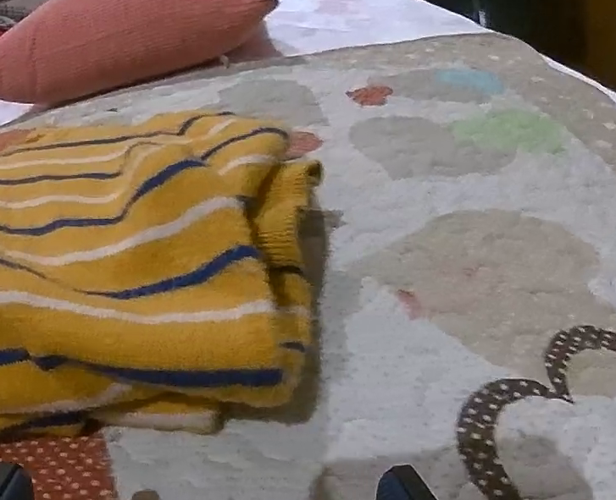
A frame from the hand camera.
Looking at point [148, 246] and point [180, 122], what sits nearer the lens is point [148, 246].
In this image, the depth of point [245, 110] is roughly 46.8 centimetres.
Of point [245, 392] and point [600, 30], the camera is farther from point [600, 30].
Going straight from point [600, 30] to point [458, 411] covers 274.6 centimetres.
Along the camera's viewing axis, point [598, 447] is 14.9 centimetres out.
